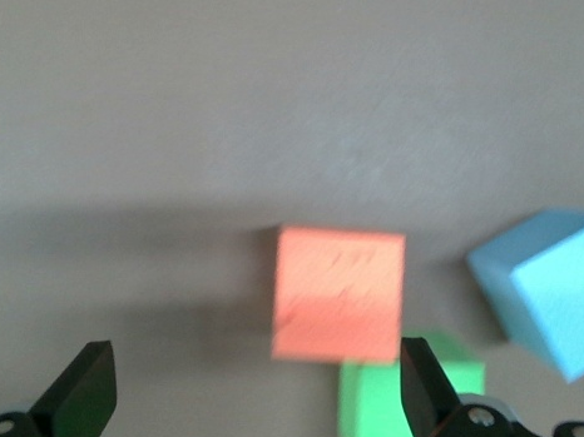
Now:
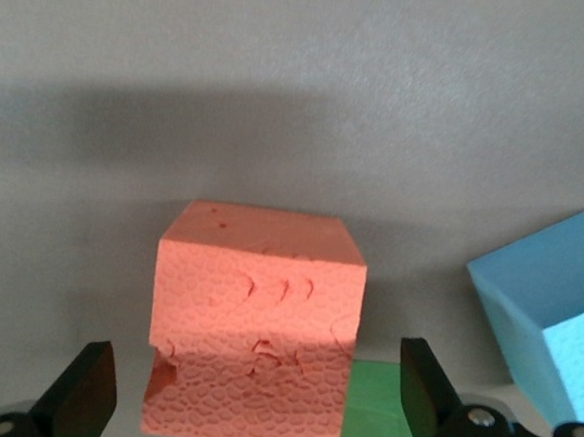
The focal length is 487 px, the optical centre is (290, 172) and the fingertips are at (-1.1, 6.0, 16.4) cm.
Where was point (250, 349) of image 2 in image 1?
[337, 294]
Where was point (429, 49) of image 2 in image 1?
[423, 117]
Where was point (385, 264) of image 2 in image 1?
[409, 260]
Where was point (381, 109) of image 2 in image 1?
[396, 158]
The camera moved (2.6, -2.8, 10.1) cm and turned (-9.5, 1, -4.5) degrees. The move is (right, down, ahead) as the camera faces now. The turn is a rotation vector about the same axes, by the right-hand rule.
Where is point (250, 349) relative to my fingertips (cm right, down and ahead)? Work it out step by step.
Same point in image 1: (337, 294)
Lens distortion: small
With the camera's turn undone = (337, 294) rotated by (9.5, -1, 4.5) degrees = (321, 214)
Disparity in y = 214 − 349 = -135 px
Pixels from centre = 214 − 172 = 42 px
Depth = (focal length × move down − pixels from centre × move ahead) / disparity = (487 × (-2.8) − 42 × 10.1) / (-135) = (-1363.6 − 424.2) / (-135) = -1787.8 / (-135) = 13.2 cm
Right of the camera = (x − centre x) × depth / focal length = (250 − 290) × 13.2 / 487 = -1.1 cm
Down from the camera = (y − centre y) × depth / focal length = (349 − 172) × 13.2 / 487 = 4.8 cm
From the fingertips = (right, down, depth) − fingertips = (-1.1, 4.8, 13.2) − (-1.1, 6.0, 16.4) = (0.0, -1.2, -3.2) cm
Between the fingers? maybe
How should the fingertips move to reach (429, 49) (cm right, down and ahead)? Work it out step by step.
Same point in image 1: (423, 117)
Lens distortion: small
With the camera's turn undone = (423, 117) rotated by (9.5, -1, 4.5) degrees = (425, 44)
Disparity in y = 44 − 49 = -5 px, too small to triangulate
Estimated depth ≈ 18.2 cm
Right of the camera = (x − centre x) × depth / focal length = (429 − 290) × 18.2 / 487 = 5.2 cm
Down from the camera = (y − centre y) × depth / focal length = (49 − 172) × 18.2 / 487 = -4.6 cm
From the fingertips = (right, down, depth) − fingertips = (5.2, -4.6, 18.2) − (-1.1, 6.0, 16.4) = (6.3, -10.6, 1.8) cm
Between the fingers? no
